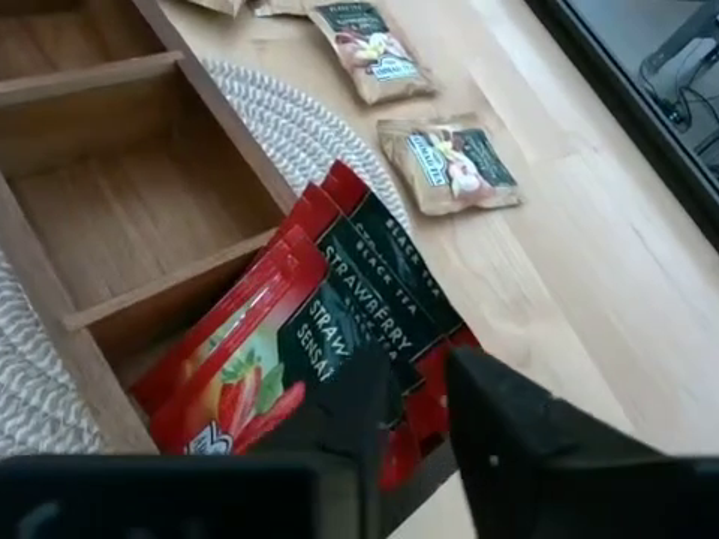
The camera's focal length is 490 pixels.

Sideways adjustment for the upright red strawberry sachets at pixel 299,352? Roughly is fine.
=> 3 centimeters to the left
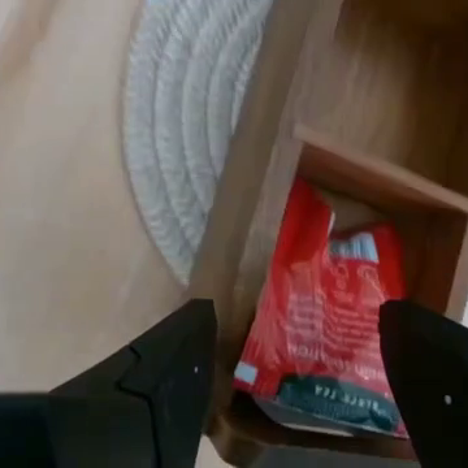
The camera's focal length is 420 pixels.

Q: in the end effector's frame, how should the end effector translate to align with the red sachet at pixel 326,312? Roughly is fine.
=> 1 centimeter to the right, then 1 centimeter down
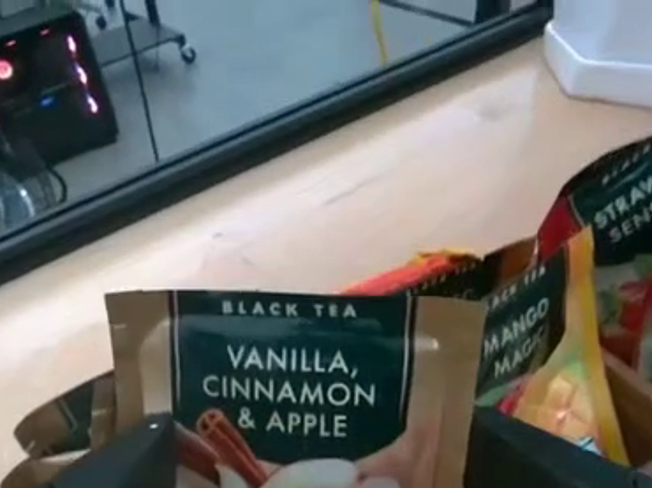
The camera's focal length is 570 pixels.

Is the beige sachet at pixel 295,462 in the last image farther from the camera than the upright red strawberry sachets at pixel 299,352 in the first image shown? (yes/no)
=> no
